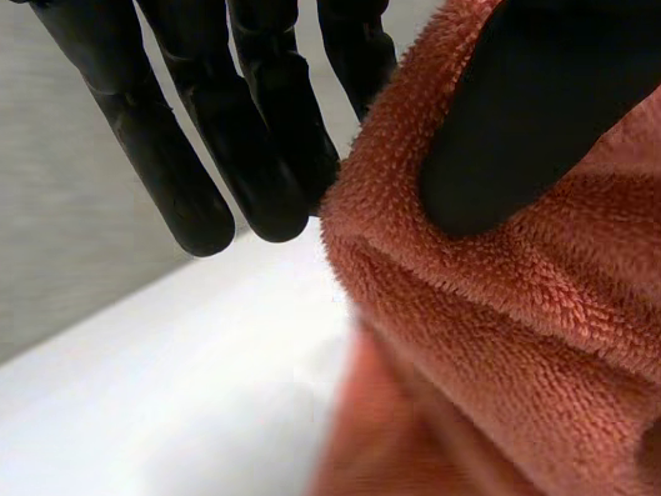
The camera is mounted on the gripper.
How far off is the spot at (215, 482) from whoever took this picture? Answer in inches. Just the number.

13.5

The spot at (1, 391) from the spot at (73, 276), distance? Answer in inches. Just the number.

5.6

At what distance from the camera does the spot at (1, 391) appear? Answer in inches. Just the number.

19.8

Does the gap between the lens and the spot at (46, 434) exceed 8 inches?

yes

